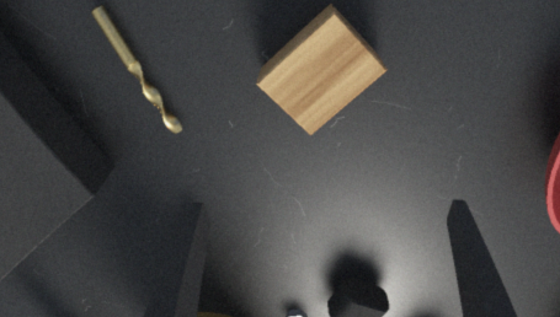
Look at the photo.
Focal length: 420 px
* **depth to the block at <320, 70>:** 166 mm.
* **the plug at <357, 305> distance from lens:** 234 mm.
* **real distance the spot at pixel <208, 33> to the plug at <357, 305>:** 169 mm.
* **the spot at pixel <307, 150> vs the spot at pixel <293, 259> closest:** The spot at pixel <307, 150>.
* **farther of the spot at pixel <532, 272> and the spot at pixel <550, 81>:** The spot at pixel <532, 272>.
